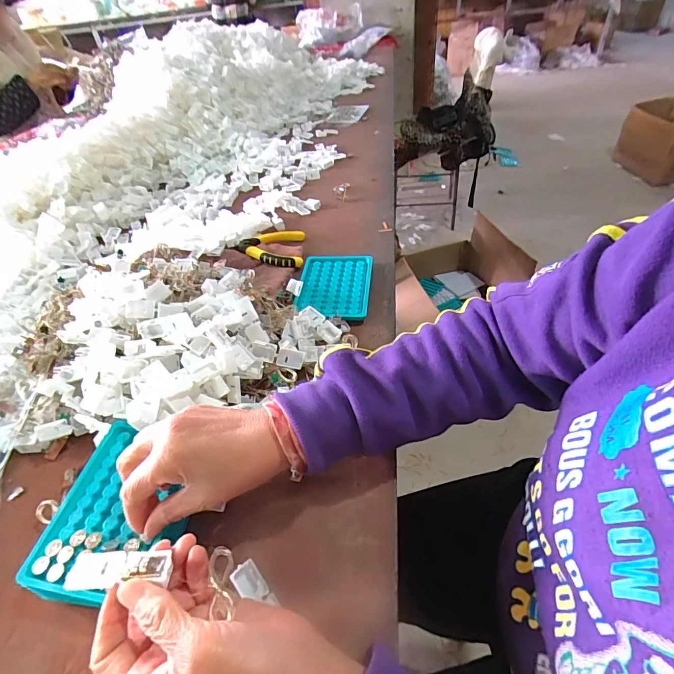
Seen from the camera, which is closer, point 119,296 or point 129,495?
point 129,495

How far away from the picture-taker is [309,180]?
0.82 m

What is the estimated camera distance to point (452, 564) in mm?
524

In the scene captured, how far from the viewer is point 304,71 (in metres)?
1.30

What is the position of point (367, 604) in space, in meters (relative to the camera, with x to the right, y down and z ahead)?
(0.021, 0.186, 0.283)

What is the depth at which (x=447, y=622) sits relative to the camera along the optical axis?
0.50 metres

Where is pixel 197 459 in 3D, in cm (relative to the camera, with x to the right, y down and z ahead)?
(-9.4, 8.2, 27.1)

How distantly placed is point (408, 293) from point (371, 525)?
116.4 cm

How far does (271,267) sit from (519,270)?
942 millimetres

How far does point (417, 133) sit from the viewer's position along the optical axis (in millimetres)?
1772

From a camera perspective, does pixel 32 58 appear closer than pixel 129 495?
No

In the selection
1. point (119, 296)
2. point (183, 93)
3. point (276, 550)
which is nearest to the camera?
point (276, 550)

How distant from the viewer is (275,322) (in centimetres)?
46.7

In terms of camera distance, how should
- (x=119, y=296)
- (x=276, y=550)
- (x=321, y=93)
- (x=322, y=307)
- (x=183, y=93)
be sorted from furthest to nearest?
(x=321, y=93)
(x=183, y=93)
(x=322, y=307)
(x=119, y=296)
(x=276, y=550)

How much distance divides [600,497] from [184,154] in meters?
0.96

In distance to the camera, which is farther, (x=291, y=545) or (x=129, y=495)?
(x=291, y=545)

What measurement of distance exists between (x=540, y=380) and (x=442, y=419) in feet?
0.27

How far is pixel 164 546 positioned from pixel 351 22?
2.31 m

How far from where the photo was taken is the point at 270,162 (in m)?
0.85

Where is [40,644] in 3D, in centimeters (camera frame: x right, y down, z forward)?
(-21.3, 22.0, 29.2)

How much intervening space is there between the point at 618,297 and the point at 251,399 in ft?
1.05

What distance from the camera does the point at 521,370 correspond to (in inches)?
12.20

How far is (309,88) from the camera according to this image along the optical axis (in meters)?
1.23
